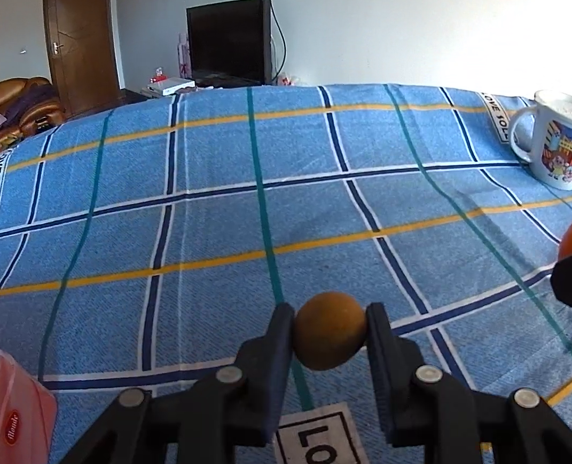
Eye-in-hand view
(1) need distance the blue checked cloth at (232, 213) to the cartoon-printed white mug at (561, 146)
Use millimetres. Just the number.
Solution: 337
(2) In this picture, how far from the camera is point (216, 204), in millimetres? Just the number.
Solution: 259
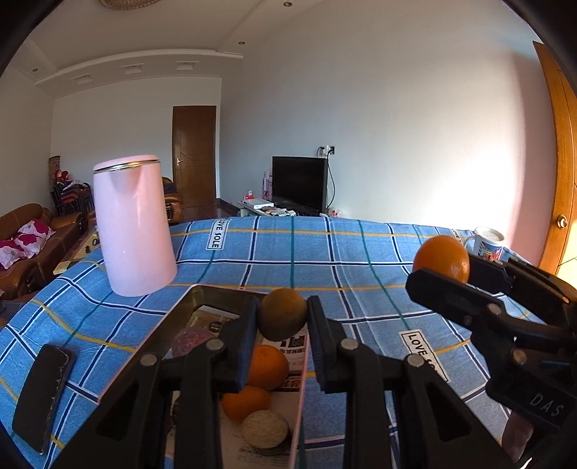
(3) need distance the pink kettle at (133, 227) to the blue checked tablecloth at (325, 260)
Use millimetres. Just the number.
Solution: 338
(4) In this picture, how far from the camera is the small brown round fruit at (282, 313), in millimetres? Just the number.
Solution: 104
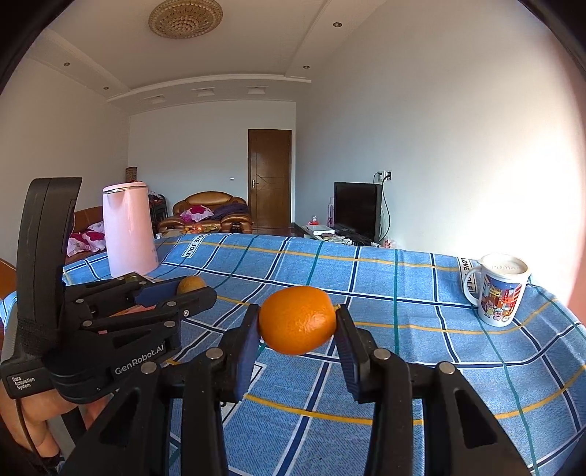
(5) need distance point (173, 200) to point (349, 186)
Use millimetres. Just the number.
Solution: 3499
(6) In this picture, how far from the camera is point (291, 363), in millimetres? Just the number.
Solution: 224
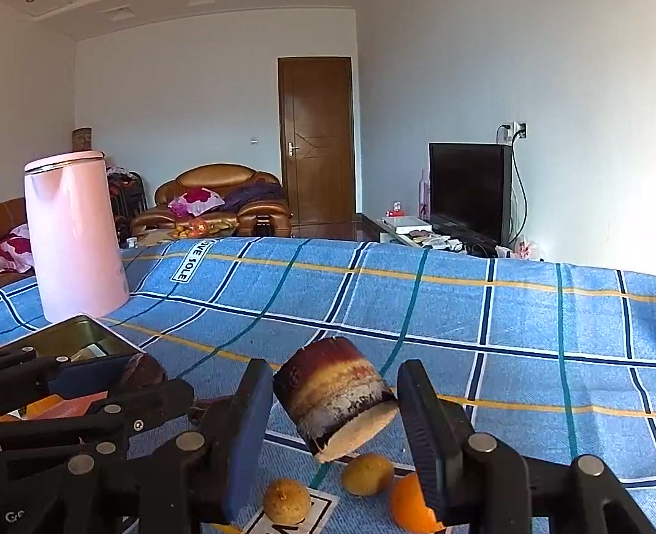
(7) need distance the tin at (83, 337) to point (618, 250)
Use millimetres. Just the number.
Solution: 1422
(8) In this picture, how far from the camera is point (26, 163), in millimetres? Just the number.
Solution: 2751
